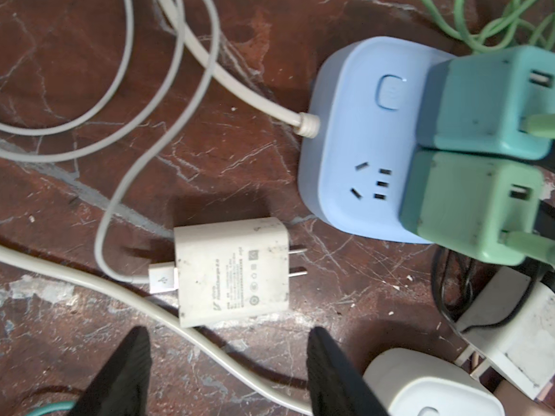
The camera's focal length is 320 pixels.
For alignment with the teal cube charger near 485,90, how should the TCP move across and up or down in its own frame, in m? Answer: Right 0.109 meters, then up 0.052 meters
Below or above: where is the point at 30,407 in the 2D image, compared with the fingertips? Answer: Below
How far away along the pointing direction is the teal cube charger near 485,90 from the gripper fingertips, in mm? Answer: About 71 millimeters
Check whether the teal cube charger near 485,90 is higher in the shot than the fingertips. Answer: Yes
